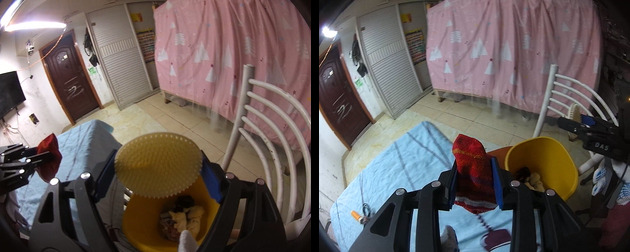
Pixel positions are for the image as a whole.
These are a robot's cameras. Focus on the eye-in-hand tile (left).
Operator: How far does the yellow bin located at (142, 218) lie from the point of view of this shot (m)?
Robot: Approximately 0.252 meters.
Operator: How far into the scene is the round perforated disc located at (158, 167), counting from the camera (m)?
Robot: Approximately 0.094 meters.
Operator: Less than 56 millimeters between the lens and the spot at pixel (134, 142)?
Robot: No.
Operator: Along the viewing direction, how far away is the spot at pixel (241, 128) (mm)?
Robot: Approximately 276 millimeters.
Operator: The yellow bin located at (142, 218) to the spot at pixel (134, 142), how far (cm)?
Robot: Approximately 30.1 centimeters.
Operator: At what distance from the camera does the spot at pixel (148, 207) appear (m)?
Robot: Approximately 0.289 meters.
